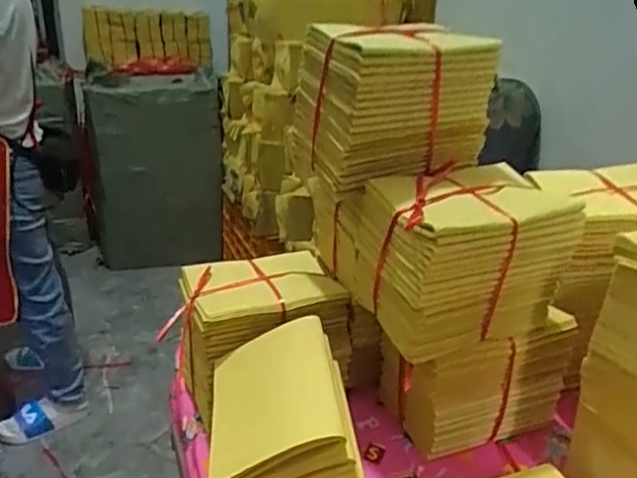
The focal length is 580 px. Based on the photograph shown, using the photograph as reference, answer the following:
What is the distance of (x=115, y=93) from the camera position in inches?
98.27

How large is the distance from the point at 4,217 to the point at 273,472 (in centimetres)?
123.7

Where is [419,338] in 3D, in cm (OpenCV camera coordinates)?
(8.7, 8.6, 50.5)

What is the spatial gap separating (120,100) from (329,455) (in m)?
2.41

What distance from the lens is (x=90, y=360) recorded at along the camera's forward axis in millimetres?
1877

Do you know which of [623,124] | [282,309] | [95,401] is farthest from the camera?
[623,124]

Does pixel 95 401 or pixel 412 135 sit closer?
pixel 412 135

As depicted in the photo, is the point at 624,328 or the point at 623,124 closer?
the point at 624,328

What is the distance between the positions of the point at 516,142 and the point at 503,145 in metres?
0.04

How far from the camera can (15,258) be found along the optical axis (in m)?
1.46

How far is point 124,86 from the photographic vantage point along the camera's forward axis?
2.38 metres

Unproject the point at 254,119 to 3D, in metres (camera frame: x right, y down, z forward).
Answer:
(-0.205, -0.380, 1.865)

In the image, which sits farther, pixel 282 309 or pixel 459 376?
pixel 282 309

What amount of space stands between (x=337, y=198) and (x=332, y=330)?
0.475 ft

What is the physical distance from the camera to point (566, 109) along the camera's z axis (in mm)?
1796

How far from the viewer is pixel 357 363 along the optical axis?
67.6 centimetres

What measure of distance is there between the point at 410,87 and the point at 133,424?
1434 millimetres

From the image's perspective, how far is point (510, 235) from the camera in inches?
19.17

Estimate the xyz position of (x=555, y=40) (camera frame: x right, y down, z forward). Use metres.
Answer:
(0.674, -0.563, 1.658)

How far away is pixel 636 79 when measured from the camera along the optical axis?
5.873 ft

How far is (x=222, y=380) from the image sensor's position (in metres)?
0.57

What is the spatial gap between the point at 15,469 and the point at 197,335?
125.8 centimetres

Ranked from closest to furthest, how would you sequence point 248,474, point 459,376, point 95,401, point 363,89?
1. point 248,474
2. point 363,89
3. point 459,376
4. point 95,401
